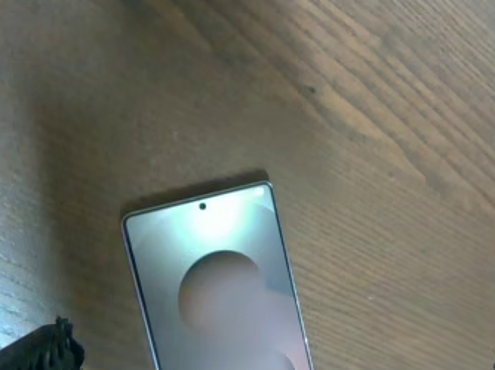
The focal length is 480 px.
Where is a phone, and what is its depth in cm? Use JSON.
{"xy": [217, 296], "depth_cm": 23.8}
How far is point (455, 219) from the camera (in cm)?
33.2
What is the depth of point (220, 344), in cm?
24.0
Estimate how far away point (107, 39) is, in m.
0.228
